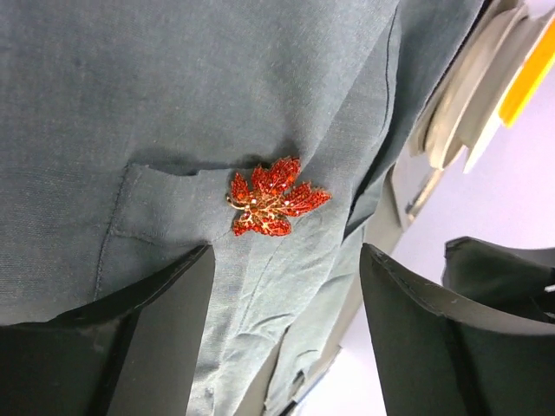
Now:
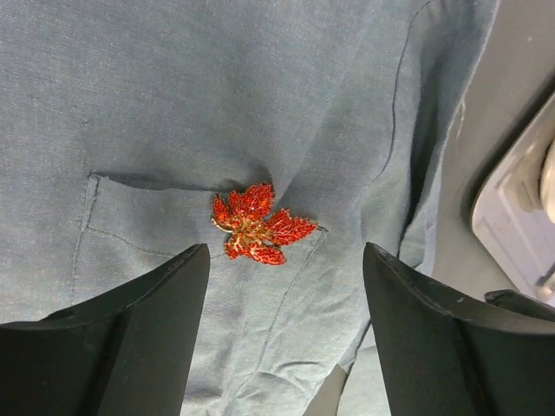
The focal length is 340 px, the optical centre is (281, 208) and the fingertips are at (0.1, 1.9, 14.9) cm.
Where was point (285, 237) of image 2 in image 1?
[302, 209]
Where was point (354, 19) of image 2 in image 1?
out of view
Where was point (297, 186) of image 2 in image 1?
[310, 157]
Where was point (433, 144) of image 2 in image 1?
[404, 110]
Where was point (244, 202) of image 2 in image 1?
[270, 178]
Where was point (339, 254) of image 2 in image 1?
[334, 217]
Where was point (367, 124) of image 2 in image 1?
[368, 93]
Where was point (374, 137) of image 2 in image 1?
[374, 106]
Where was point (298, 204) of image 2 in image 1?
[313, 174]
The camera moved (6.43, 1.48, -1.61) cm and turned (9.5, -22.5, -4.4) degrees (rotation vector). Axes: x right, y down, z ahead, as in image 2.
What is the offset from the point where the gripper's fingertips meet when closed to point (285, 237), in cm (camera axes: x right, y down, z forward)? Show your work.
Match in image 1: (302, 209)
Lens distortion: small
Without the rotation = (302, 209) rotated by (-9.5, 22.5, 4.4) degrees = (446, 277)
Shift in x = 446 - 285 = 161 px
Pixels from centre = 446 - 281 = 165 px
Depth = (focal length × move right - pixels from centre × move ahead) / shift = (340 × 6.43 - 165 × (-1.61)) / 161 = (2186.2 - (-265.65)) / 161 = 2451.85 / 161 = 15.2 cm
Right of the camera = (x - centre x) × depth / focal length = (285 - 281) × 15.2 / 340 = 0.2 cm
Down from the camera = (y - centre y) × depth / focal length = (237 - 208) × 15.2 / 340 = 1.3 cm
From the fingertips = (right, down, depth) - fingertips = (0.2, 1.3, 15.2) - (0.1, 1.9, 14.9) = (0.1, -0.6, 0.3) cm
Between the fingers? maybe
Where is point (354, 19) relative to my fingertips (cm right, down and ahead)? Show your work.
Match in image 1: out of view, so can't triangulate
Depth by eye ≈ 13.1 cm
Right of the camera = (x - centre x) × depth / focal length = (354 - 281) × 13.1 / 340 = 2.8 cm
Down from the camera = (y - centre y) × depth / focal length = (19 - 208) × 13.1 / 340 = -7.3 cm
From the fingertips = (right, down, depth) - fingertips = (2.8, -7.3, 13.1) - (0.1, 1.9, 14.9) = (2.7, -9.2, -1.8) cm
Between the fingers? no
